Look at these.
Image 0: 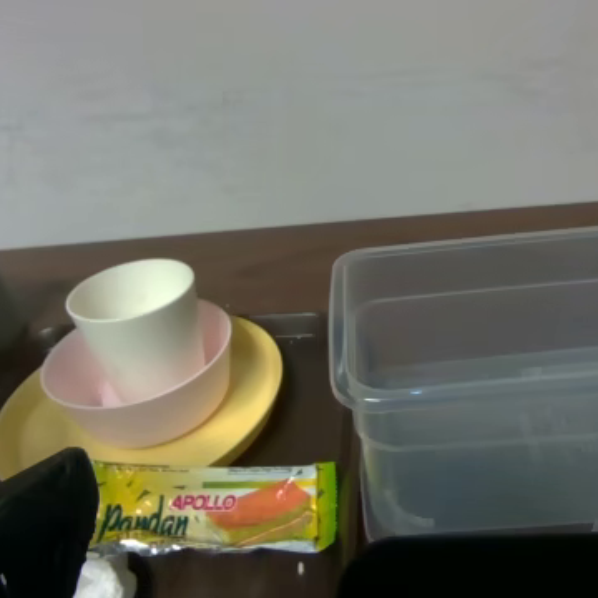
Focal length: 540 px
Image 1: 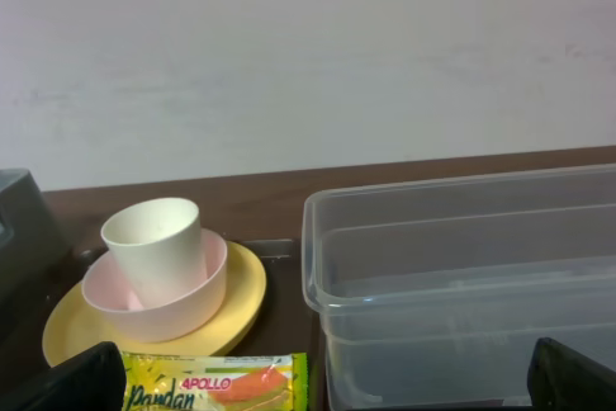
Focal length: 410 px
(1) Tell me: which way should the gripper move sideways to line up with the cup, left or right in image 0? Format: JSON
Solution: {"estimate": "left"}
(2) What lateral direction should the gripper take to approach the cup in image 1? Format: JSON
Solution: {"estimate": "left"}
